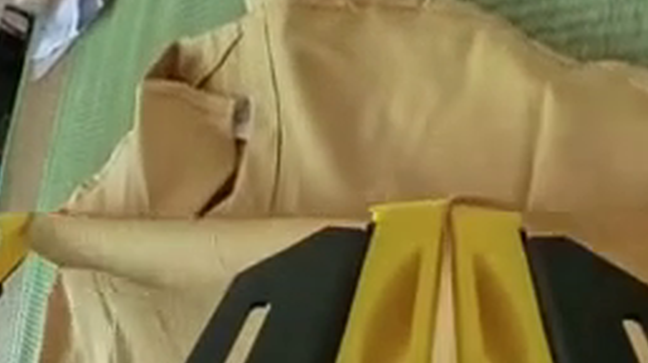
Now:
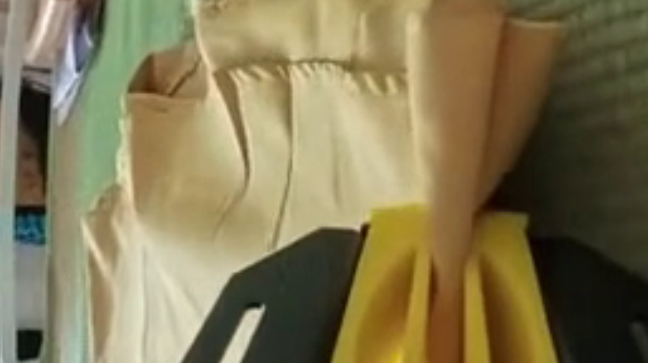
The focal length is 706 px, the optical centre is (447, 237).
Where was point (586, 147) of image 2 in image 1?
out of view
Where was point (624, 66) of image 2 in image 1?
out of view
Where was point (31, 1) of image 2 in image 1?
out of view
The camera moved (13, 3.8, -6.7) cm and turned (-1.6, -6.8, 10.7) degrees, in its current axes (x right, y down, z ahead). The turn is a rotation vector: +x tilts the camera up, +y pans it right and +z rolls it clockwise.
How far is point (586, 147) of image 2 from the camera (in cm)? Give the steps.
Same point in image 1: out of view, so can't triangulate
Estimated depth ≈ 24.9 cm
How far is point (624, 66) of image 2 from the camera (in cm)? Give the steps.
Same point in image 1: out of view, so can't triangulate
Estimated depth ≈ 23.4 cm
